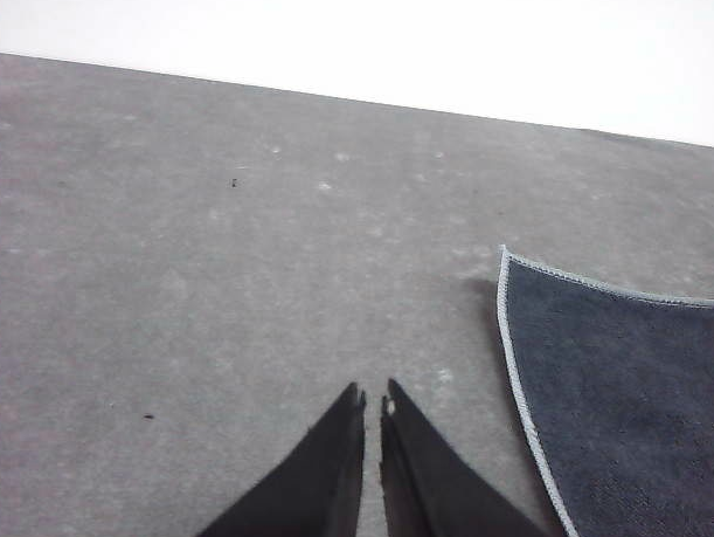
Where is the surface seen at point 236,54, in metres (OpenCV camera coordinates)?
(-0.151, -0.268, 0.675)

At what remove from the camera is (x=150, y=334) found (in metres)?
0.29

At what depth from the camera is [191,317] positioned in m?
0.31

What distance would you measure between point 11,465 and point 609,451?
0.27m

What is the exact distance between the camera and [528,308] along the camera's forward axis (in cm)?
35.9

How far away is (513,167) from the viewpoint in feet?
1.94

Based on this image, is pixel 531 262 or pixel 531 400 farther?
pixel 531 262

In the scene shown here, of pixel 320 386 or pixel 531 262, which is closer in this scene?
pixel 320 386

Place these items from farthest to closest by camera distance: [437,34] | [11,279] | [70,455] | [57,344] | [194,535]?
[437,34] → [11,279] → [57,344] → [70,455] → [194,535]

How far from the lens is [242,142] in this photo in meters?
0.54

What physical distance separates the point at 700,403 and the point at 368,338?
19.7cm

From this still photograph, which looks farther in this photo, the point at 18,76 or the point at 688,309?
the point at 18,76

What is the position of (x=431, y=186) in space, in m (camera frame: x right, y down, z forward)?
(0.073, -0.080, 0.516)

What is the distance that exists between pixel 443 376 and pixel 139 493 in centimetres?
16.1

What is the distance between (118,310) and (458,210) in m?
0.30

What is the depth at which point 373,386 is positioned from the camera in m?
0.28

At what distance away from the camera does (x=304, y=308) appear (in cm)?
33.1

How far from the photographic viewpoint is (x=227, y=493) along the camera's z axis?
0.22 m

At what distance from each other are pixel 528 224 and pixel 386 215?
0.13m

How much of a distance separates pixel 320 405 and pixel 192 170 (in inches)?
11.10

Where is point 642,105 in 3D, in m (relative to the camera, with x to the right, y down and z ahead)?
(0.403, -0.229, 0.745)

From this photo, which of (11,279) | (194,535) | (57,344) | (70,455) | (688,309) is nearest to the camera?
(194,535)

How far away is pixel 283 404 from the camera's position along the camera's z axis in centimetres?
26.5
